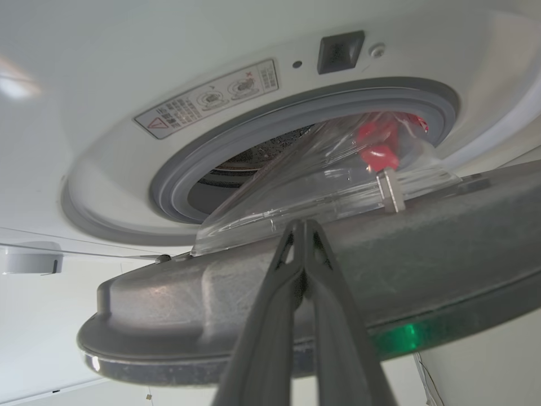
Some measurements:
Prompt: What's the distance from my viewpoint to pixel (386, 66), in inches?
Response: Approximately 5.7 inches

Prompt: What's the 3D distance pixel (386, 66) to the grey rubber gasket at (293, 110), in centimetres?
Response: Approximately 5.4 centimetres

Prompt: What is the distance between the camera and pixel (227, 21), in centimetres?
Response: Approximately 10.2 centimetres

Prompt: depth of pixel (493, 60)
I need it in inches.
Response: Approximately 6.0 inches

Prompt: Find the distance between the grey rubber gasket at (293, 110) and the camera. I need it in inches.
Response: Approximately 6.4 inches

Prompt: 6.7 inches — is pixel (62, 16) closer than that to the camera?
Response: Yes

